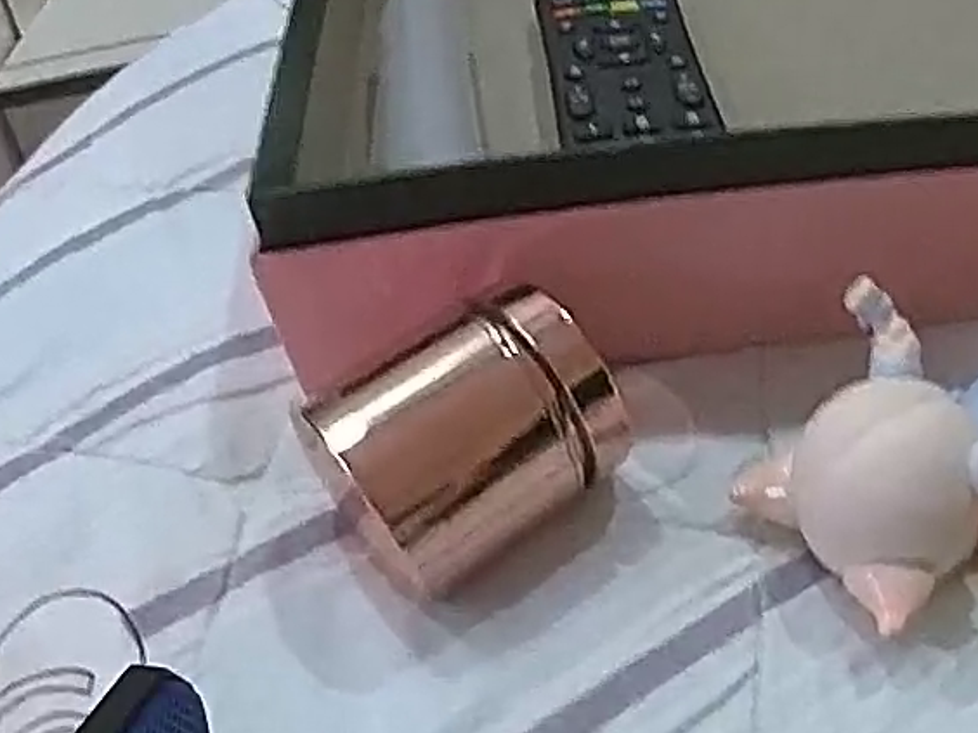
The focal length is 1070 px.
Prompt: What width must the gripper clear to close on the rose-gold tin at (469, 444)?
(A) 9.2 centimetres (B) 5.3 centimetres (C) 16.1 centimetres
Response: (B)

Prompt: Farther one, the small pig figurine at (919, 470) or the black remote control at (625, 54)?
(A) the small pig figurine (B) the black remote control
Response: (B)

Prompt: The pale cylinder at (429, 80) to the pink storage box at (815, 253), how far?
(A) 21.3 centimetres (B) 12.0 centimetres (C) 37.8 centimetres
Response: (B)

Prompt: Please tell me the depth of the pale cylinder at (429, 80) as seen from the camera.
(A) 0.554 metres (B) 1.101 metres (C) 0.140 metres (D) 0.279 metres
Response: (D)

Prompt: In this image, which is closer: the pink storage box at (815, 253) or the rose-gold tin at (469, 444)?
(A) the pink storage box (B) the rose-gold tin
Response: (B)

